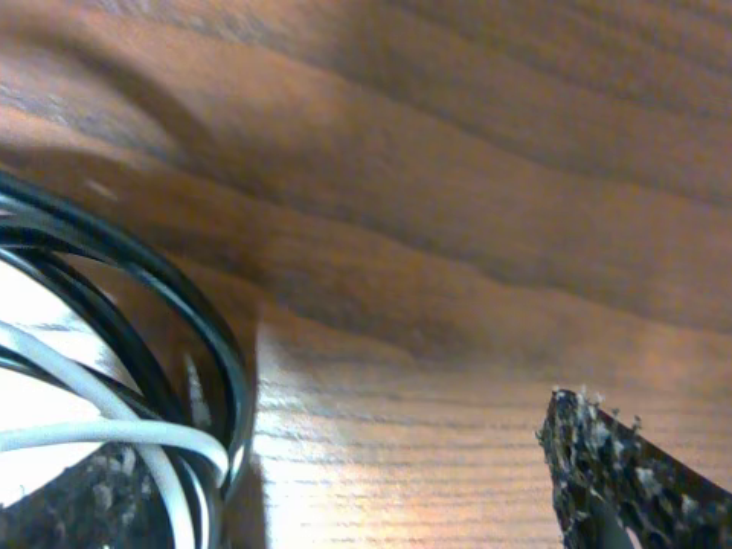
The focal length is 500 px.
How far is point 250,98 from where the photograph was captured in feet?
0.284

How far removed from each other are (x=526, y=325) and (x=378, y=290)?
37 mm

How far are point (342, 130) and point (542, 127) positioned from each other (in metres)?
0.042

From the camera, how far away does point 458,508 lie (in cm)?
12.2

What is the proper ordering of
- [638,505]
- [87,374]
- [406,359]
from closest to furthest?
[638,505] → [87,374] → [406,359]

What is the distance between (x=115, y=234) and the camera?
8.2cm

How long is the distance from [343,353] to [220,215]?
3.7cm

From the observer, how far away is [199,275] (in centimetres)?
9.1

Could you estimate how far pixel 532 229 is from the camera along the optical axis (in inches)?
4.24

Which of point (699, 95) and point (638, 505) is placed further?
point (699, 95)

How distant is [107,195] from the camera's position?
0.084m

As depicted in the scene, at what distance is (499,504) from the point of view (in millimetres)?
125

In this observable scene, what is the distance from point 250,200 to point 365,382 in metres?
0.045

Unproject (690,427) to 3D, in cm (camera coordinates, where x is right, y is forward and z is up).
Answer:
(8.9, 13.6, -4.2)

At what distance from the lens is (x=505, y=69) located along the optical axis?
0.319ft

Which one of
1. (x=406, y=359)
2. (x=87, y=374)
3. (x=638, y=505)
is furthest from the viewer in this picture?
(x=406, y=359)

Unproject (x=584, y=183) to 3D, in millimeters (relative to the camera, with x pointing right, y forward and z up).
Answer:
(48, 108, 20)

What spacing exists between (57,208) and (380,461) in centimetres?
8.3

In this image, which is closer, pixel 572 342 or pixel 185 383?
pixel 185 383

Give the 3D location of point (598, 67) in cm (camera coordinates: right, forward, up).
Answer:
(4.8, 10.2, 4.3)

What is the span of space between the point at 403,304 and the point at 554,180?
42mm

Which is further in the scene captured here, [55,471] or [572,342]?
[572,342]

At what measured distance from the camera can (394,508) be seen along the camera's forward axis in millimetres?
117
